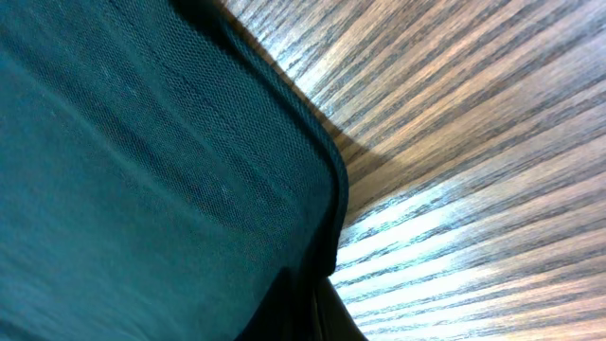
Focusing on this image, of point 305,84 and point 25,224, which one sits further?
point 25,224

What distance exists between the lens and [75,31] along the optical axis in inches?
3.56

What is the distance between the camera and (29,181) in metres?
0.15

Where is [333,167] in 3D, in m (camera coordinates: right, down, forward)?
(0.009, -0.001, 0.086)

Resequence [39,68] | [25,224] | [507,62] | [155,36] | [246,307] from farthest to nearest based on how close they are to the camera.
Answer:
[25,224] → [246,307] → [39,68] → [155,36] → [507,62]

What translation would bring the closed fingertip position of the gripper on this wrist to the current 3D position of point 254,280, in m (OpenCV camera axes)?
(-0.019, 0.012, 0.035)

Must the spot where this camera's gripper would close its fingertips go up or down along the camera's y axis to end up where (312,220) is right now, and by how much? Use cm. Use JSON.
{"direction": "up", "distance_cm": 1.9}

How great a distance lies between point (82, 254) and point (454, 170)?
0.651ft

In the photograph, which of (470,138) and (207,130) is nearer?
(470,138)

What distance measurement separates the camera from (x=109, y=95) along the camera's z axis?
100mm

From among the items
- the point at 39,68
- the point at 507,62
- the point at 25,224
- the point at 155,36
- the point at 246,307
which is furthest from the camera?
the point at 25,224

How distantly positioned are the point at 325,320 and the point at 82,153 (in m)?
0.12

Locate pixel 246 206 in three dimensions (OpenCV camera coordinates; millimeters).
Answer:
(-18, 13, 106)

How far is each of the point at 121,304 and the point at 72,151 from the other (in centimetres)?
12.4

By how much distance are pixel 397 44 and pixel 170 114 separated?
0.224ft

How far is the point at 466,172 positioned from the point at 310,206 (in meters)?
0.04

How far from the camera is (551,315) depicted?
9.2 cm

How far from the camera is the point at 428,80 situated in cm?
6.7

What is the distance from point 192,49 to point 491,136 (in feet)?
0.25

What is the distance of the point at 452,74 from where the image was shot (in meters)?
0.07

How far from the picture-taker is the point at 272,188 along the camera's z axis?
0.320 feet

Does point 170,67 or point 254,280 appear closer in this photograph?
point 170,67

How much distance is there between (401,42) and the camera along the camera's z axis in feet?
0.21

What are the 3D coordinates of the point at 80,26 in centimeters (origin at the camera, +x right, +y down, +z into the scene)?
(-6.4, -4.2, 8.9)

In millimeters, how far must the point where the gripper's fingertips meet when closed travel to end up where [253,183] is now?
34

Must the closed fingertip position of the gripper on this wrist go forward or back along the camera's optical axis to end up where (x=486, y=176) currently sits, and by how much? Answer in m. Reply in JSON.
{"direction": "back", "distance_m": 0.020}

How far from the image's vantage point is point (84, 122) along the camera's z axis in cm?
11.1
